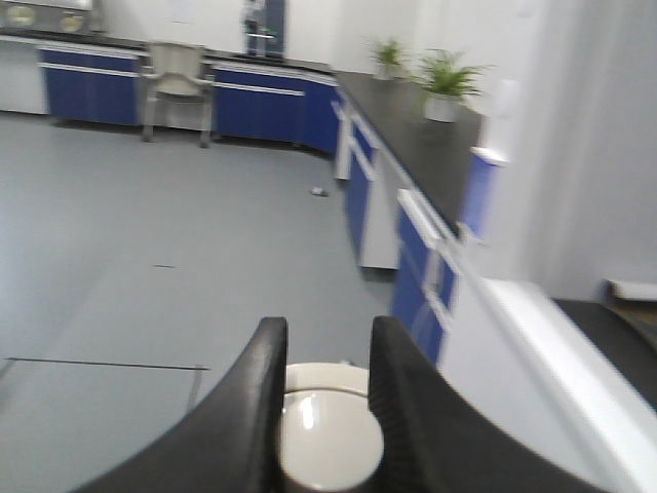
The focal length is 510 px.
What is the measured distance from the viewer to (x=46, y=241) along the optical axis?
8.295ft

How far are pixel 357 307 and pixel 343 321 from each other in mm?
152

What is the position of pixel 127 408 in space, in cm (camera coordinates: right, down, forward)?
(-61.0, 54.2, 155.3)

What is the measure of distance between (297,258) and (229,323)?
0.701 metres

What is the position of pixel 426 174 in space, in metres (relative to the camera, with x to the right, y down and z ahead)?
(0.297, -0.170, 1.538)

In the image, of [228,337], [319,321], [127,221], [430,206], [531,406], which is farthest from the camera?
[127,221]

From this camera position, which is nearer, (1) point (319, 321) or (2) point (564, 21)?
(2) point (564, 21)

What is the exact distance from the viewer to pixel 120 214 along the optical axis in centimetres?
295.6

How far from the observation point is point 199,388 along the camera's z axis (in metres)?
1.659

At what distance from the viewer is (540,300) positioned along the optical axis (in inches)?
24.59

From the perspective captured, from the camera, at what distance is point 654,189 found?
2.088 ft

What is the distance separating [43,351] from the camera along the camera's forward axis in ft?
5.778

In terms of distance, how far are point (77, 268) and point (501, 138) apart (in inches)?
85.49

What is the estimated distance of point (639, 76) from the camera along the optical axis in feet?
1.916

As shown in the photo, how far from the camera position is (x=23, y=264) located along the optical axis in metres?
2.301

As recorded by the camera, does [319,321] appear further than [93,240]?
No

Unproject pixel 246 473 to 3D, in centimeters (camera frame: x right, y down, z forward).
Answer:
(-1.0, 3.1, 6.4)

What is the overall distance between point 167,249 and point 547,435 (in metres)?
2.332

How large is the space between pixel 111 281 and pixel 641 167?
2120mm

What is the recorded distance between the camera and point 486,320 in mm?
683

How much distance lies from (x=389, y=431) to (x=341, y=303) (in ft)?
7.284

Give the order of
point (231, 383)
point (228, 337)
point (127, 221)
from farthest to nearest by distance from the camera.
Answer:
1. point (127, 221)
2. point (228, 337)
3. point (231, 383)

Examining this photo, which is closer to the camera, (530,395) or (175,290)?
(530,395)
